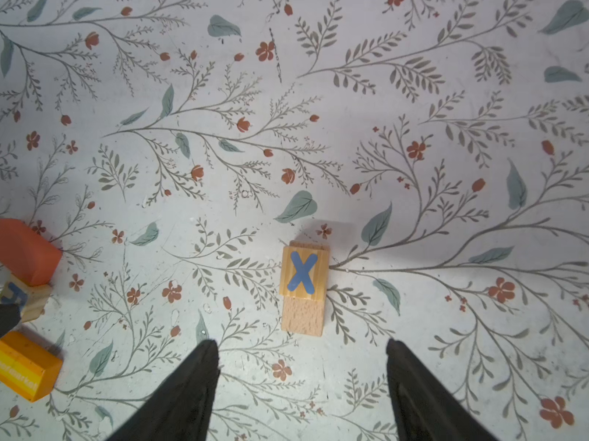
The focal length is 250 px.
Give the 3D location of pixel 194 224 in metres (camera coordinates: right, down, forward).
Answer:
(-0.082, 0.003, 0.207)

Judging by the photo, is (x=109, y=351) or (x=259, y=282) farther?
(x=109, y=351)

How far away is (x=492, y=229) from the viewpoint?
16.6cm

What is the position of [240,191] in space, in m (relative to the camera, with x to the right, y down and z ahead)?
(-0.044, -0.022, 0.201)

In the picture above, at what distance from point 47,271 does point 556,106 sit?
16.44 inches

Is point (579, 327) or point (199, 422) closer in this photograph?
point (199, 422)

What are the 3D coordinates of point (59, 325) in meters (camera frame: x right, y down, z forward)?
(-0.206, 0.087, 0.226)

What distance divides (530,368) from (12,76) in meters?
0.50

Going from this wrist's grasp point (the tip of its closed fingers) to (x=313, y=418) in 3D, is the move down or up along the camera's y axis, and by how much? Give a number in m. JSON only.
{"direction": "down", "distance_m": 0.086}

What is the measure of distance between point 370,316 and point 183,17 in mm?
283

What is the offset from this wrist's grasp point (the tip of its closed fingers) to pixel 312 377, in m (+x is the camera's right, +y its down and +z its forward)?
(0.011, 0.060, 0.088)

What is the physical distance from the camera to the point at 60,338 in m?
0.23

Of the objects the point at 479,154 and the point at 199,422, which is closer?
the point at 199,422

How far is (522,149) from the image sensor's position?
0.17 meters

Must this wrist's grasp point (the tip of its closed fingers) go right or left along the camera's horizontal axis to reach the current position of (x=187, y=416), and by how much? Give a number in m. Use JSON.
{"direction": "left", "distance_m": 0.034}

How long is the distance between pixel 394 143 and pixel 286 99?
0.298 feet

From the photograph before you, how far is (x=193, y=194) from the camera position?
20.8 centimetres

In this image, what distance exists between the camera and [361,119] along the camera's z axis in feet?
0.61

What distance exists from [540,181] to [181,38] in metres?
0.30

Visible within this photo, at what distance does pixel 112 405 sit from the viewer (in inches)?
8.37

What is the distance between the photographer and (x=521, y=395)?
0.16 meters

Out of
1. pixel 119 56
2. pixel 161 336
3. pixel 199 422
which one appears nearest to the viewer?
pixel 199 422

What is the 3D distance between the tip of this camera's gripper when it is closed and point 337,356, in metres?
0.10

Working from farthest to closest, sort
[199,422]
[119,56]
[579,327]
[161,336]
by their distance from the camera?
[119,56], [161,336], [579,327], [199,422]

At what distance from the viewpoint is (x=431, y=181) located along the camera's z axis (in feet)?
0.57

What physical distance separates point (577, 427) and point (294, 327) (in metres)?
0.19

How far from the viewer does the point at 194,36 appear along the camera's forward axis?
0.708ft
